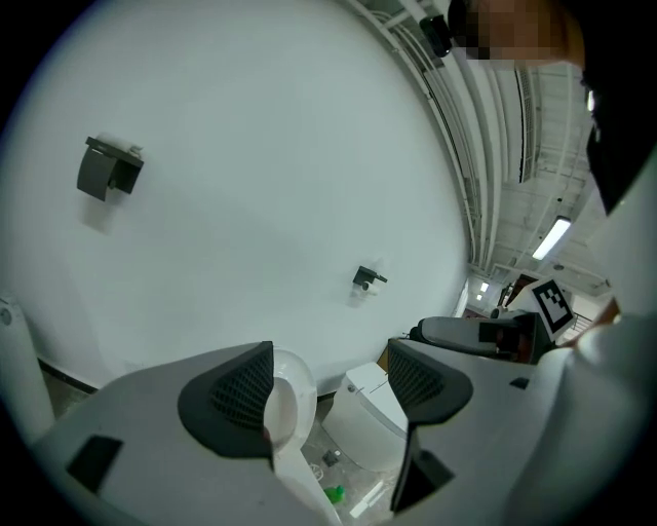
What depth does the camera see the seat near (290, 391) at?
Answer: 14.0 inches
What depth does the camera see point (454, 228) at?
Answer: 65.7 inches
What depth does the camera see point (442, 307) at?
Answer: 93.6 inches
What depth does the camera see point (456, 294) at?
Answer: 115.9 inches
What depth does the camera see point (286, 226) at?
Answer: 21.3 inches
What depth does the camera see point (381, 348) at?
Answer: 51.0 inches
